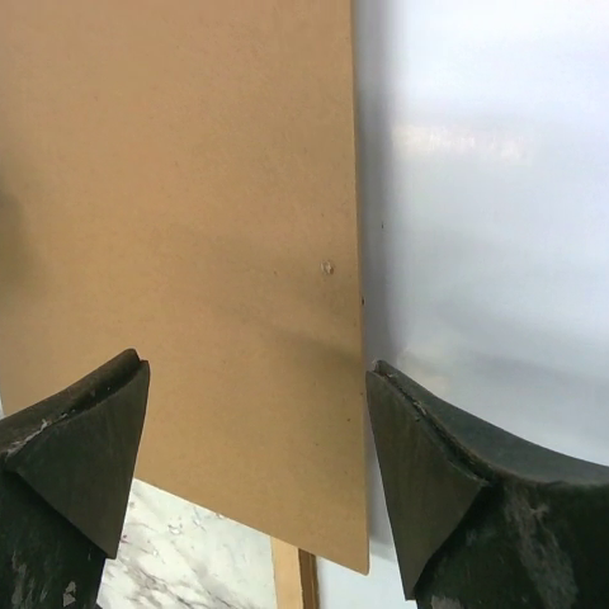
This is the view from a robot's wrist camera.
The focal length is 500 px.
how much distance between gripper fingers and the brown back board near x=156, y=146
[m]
0.129
